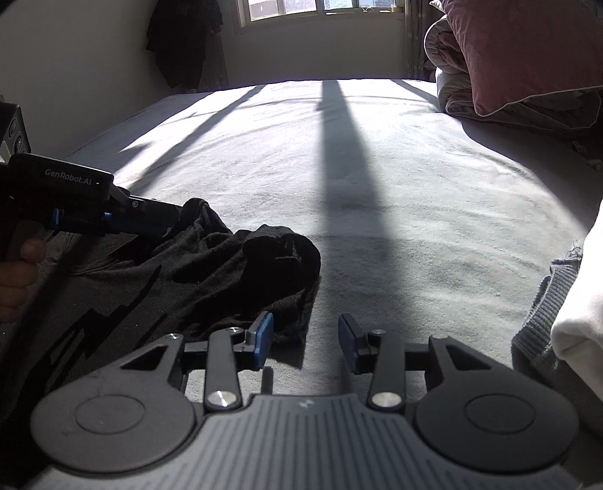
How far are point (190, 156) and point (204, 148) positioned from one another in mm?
38

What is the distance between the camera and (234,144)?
18.82 inches

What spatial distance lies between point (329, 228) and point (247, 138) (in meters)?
0.34

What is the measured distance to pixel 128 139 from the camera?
2.503 feet

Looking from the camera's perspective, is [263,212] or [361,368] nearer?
[361,368]

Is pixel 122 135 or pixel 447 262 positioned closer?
pixel 447 262

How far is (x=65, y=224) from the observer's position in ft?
0.60

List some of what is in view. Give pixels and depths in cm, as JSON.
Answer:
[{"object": "black shirt", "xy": [211, 264], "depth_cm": 19.7}]

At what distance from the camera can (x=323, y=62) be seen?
1896 mm

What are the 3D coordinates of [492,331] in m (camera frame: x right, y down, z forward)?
(0.123, 0.054, 0.148)

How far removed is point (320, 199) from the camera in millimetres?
292

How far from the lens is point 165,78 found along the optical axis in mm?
1784

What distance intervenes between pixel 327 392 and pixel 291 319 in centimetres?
4.8

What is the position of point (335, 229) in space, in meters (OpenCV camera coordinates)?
(0.028, -0.018, 0.249)

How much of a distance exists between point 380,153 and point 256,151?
0.20m

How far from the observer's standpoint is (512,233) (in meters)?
0.21

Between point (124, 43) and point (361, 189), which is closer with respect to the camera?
point (361, 189)

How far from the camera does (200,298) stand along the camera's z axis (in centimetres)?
17.4
